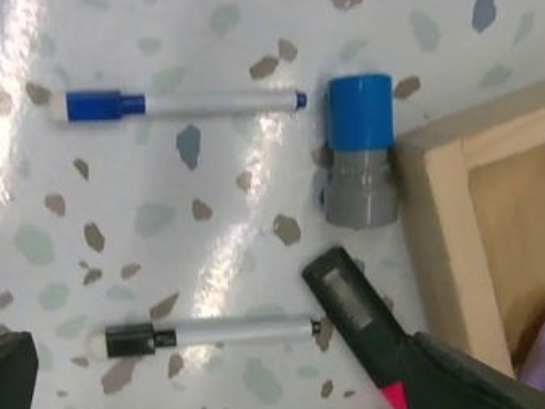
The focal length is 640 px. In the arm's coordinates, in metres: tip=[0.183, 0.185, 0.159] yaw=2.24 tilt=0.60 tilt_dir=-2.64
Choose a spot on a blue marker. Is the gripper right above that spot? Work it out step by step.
Blue marker: at (94, 104)
Spot straight below the gripper: (179, 215)
Error right in the image ≈ -0.036 m
Error up in the image ≈ 0.051 m
Image right, in the arm's axes = (cos(yaw), sin(yaw)) = (cos(2.24), sin(2.24)) = (-0.620, 0.784)
Image up, in the arm's axes = (-sin(yaw), cos(yaw)) = (-0.784, -0.620)
Move = error right × image right + error up × image up = -0.036 × (-0.620, 0.784) + 0.051 × (-0.784, -0.620) = (-0.018, -0.060) m
Target = tip + move = (0.183, 0.185) + (-0.018, -0.060) = (0.165, 0.125) m
Length of the move = √((-0.018)² + (-0.060)²) = 0.063 m
Lined up (within 0.02 m)? 0.063 ≥ 0.02, so no
